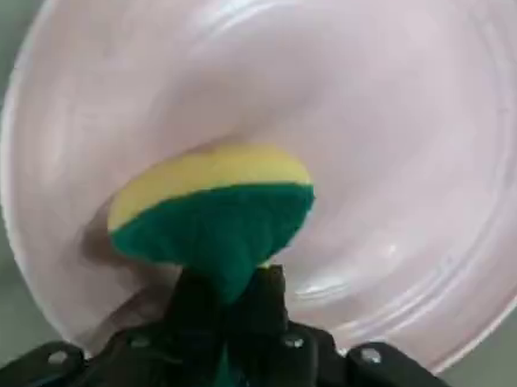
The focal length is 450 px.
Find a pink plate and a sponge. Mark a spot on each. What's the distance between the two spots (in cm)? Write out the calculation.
Pink plate: pixel (386, 96), depth ~ 16.5 cm
Sponge: pixel (216, 213), depth ~ 14.1 cm
Offset across the image ~ 7.1 cm
Depth offset = 16.5 - 14.1 = 2.4 cm
Total distance = sqrt(offset across the image**2 + depth offset**2) = sqrt(7.1**2 + 2.4**2) = 7.5 cm
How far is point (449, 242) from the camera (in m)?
0.184
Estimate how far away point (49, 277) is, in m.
0.142
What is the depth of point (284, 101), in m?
0.159
